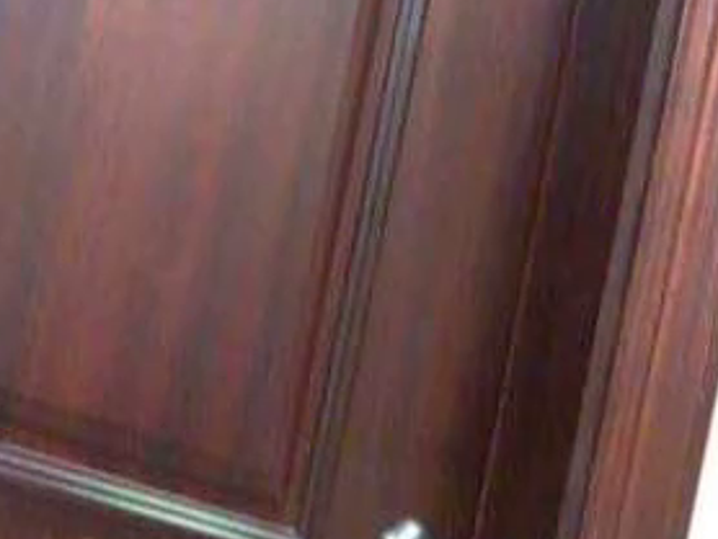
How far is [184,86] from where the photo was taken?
577 millimetres

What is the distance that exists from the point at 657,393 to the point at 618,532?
2.73 inches

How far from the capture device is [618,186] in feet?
1.91

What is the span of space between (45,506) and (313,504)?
19.0 centimetres

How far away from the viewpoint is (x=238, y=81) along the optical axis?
59.1cm

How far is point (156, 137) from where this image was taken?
22.39 inches

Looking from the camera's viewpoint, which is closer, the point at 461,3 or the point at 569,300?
the point at 569,300

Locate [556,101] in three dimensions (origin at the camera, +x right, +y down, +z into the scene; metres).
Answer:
(0.140, -0.090, 0.667)

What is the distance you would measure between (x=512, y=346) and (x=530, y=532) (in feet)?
0.36

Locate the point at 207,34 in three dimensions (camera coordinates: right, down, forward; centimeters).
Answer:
(-10.5, -12.1, 58.4)

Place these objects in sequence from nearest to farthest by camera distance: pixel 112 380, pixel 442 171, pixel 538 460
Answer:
1. pixel 112 380
2. pixel 538 460
3. pixel 442 171

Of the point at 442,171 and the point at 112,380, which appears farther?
the point at 442,171

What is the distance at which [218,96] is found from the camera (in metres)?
0.58

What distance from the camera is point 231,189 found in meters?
0.59

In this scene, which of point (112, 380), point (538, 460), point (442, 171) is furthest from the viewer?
point (442, 171)

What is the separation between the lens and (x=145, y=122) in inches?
22.31

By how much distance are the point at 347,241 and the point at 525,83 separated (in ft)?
0.53

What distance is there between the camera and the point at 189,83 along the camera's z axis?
0.58m

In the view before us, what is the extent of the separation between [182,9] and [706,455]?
1.352 feet

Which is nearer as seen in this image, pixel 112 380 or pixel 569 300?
pixel 112 380

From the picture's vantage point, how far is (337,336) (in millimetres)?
609

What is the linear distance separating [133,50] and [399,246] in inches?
8.45

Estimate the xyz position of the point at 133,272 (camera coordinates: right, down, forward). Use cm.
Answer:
(-15.4, 0.1, 55.9)
